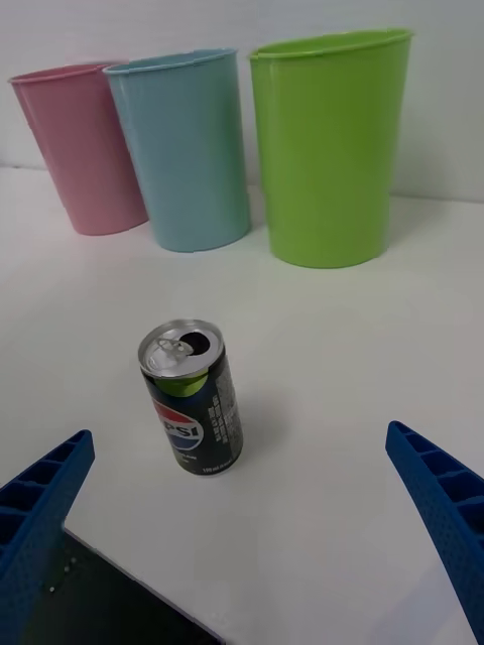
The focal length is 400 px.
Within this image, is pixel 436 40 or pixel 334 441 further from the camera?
pixel 436 40

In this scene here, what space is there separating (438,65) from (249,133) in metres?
0.29

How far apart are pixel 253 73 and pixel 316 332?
26.5 centimetres

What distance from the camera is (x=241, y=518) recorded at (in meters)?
0.25

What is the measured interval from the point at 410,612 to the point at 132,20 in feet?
2.75

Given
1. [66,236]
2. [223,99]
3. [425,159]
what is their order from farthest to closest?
[66,236]
[425,159]
[223,99]

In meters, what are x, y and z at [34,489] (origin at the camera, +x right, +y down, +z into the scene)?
(-0.055, 0.045, 0.107)

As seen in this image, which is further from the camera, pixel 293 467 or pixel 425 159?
pixel 425 159

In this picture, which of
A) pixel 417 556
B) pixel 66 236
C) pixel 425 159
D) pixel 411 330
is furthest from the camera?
pixel 66 236

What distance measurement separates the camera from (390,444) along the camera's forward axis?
0.14 m

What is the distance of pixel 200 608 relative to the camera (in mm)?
215

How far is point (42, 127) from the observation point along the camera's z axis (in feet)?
1.77

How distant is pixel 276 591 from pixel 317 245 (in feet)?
1.13

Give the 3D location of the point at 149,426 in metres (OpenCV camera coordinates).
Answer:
(-0.071, 0.081, 0.318)

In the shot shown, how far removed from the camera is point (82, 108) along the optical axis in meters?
0.52

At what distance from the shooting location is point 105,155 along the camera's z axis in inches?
22.26

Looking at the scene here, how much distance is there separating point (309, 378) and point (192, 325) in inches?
5.22

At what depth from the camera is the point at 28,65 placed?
0.81 meters

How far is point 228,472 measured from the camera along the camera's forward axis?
0.28 metres

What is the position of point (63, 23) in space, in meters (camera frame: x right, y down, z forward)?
(-0.321, -0.554, 0.719)

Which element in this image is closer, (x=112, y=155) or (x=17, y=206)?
(x=112, y=155)

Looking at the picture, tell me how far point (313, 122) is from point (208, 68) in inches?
5.71

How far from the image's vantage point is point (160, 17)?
627mm
